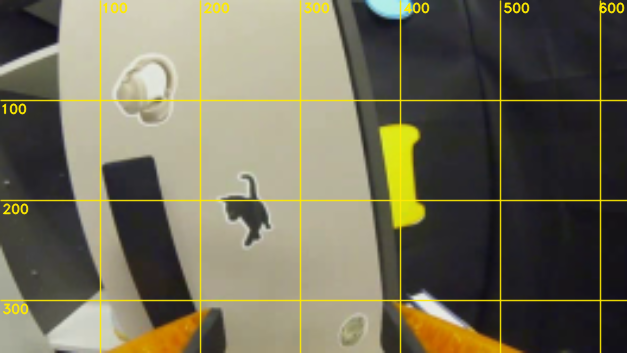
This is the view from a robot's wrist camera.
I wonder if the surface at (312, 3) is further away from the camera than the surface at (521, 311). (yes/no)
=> No.
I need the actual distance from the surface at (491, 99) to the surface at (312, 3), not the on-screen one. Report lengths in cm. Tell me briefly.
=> ~79.6cm
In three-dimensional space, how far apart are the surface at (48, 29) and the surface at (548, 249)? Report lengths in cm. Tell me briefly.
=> Looks like 138.5cm.
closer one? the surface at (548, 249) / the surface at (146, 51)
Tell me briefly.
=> The surface at (146, 51) is closer to the camera.
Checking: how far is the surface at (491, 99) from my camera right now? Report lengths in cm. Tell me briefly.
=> About 87.4cm from the camera.
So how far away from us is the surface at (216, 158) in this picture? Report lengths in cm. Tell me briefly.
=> Looks like 25.8cm.
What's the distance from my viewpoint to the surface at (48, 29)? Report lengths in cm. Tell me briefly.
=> I'd estimate 44.0cm.
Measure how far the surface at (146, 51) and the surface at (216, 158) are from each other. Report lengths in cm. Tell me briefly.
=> Just about 11.4cm.
